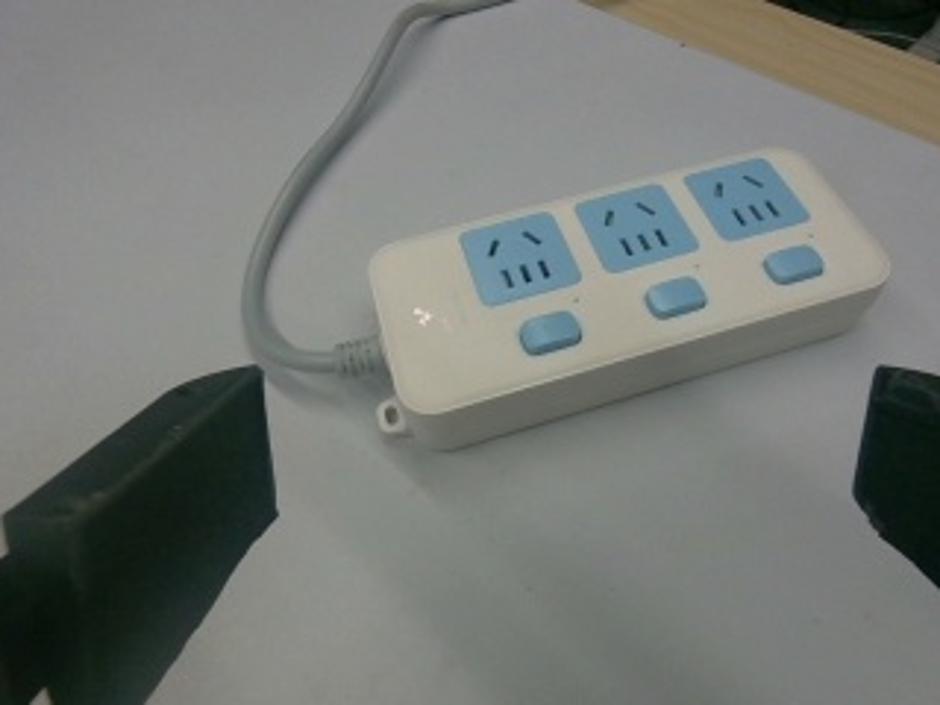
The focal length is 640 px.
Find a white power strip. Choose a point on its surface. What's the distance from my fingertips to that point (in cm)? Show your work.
Where the fingertips would meet: pixel (557, 389), depth: about 11.2 cm
White power strip: pixel (574, 301), depth: about 20.4 cm
Forward = object depth - fingertip depth = 20.4 - 11.2 = 9.2 cm
Right of the fingertips: about 1.3 cm
Down from the fingertips: about -2.3 cm
Distance = sqrt(forward^2 + right^2 + down^2) = sqrt(9.2^2 + 1.3^2 + (-2.3)^2) = 9.6 cm
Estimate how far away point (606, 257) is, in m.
0.213
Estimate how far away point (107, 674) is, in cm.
6.4
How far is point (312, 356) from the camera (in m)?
0.213
